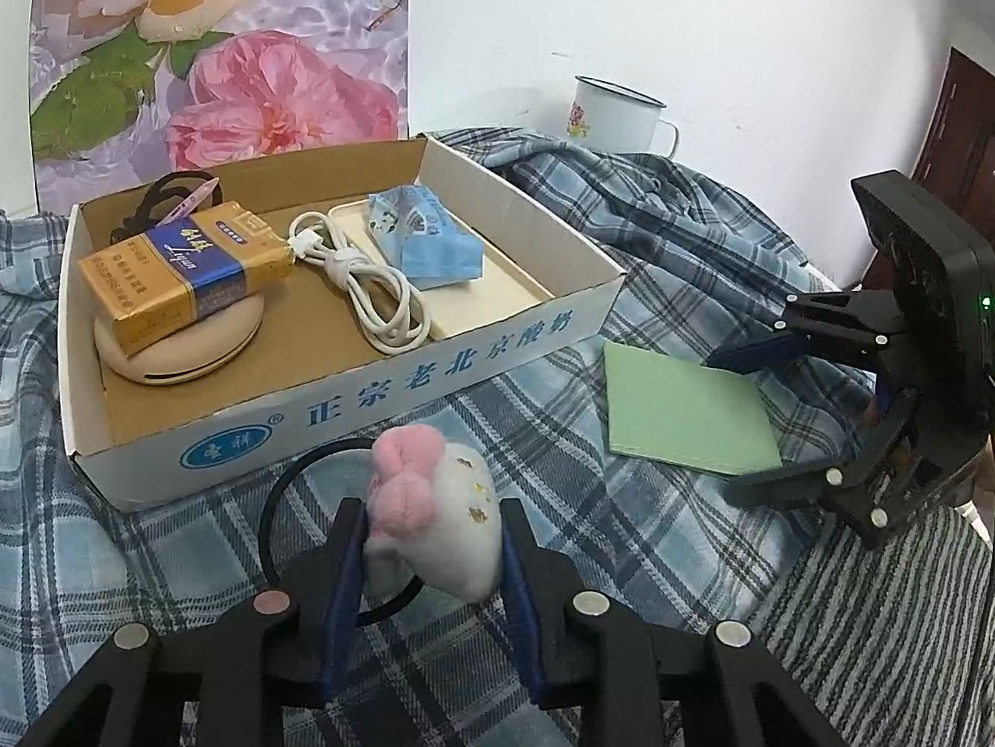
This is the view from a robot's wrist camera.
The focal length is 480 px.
Prompt: Which direction should the white mug be pushed, toward the camera or away from the camera, so it ends up the same distance from the lens as the plush toy?
(A) away from the camera (B) toward the camera
Response: B

Prompt: To drag a cursor across this photo from the plush toy to the white mug, which way would you move the mouse, left or right?
(A) left (B) right
Response: B

Prompt: If detections are sorted by top-left-origin y in ascending order, which comes first, the white mug or the plush toy?
(A) the plush toy (B) the white mug
Response: B

Prompt: Looking at a see-through print of this image from behind, is the plush toy to the right or left of the white mug?
(A) right (B) left
Response: A

Prompt: Sorting items by how far they are from the camera, closest first, does the plush toy come after the white mug?
(A) yes (B) no
Response: B

